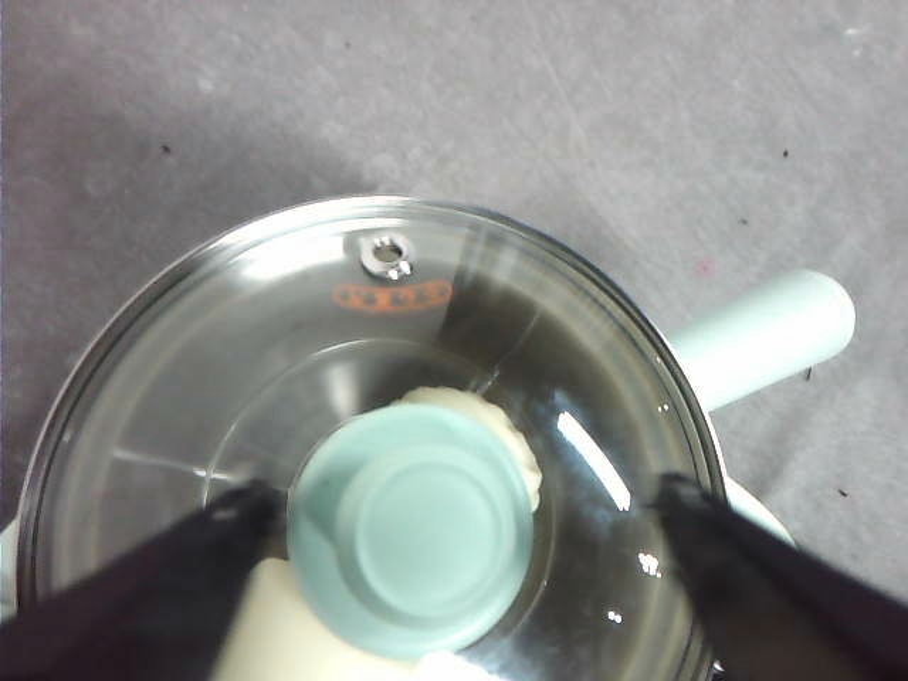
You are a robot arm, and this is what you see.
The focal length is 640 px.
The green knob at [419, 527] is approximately 4.7 cm in width.
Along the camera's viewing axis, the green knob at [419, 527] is 10.5 cm out.
